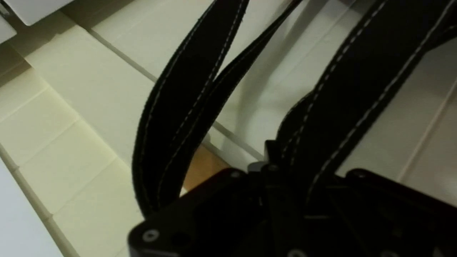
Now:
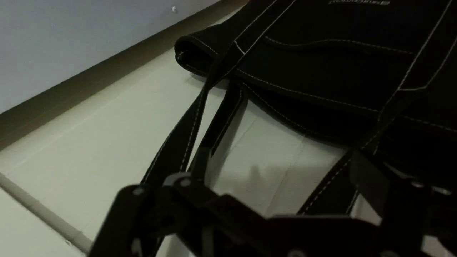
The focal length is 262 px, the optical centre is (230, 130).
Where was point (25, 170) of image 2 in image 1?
[126, 40]
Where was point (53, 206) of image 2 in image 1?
[156, 73]
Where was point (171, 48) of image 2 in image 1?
out of view
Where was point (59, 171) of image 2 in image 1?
[155, 44]
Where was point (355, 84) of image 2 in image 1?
out of view
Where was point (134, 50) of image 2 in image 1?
out of view
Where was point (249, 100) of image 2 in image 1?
out of view
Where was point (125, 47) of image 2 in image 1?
out of view
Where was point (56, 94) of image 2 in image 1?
out of view
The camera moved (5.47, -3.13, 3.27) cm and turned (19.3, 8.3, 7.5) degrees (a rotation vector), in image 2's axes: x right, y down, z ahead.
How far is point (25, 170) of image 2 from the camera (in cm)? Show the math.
In image 1: (126, 40)
Lens distortion: small
Corrected for the turn = (126, 40) rotated by (-19.3, -8.3, -7.5) degrees = (80, 145)
Shift in x = 80 - 25 = 55 px
Pixels from centre = 80 - 230 = -150 px
Depth = (focal length × move right - pixels from centre × move ahead) / shift = (262 × 5.47 - (-150) × 3.27) / 55 = (1433.14 - (-490.5)) / 55 = 1923.64 / 55 = 35.0 cm
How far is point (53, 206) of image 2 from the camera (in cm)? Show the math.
In image 1: (156, 73)
Lens distortion: small
Corrected for the turn = (156, 73) rotated by (-19.3, -8.3, -7.5) degrees = (112, 175)
Shift in x = 112 - 53 = 59 px
Pixels from centre = 112 - 230 = -118 px
Depth = (focal length × move right - pixels from centre × move ahead) / shift = (262 × 5.47 - (-118) × 3.27) / 59 = (1433.14 - (-385.86)) / 59 = 1819 / 59 = 30.8 cm
